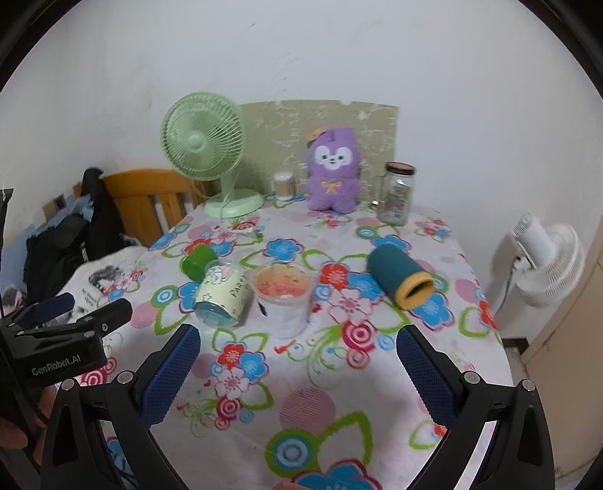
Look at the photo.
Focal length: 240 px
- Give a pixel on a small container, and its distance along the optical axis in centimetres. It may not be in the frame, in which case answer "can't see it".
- column 283, row 185, 65.7 cm
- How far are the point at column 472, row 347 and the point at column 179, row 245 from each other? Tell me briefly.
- Somewhere around 59.6 cm.
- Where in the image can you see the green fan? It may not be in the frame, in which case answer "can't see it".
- column 209, row 151
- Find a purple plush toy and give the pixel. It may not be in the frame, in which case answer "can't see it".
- column 332, row 170
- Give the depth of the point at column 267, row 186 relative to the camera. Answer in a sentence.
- It's about 71.6 cm away.
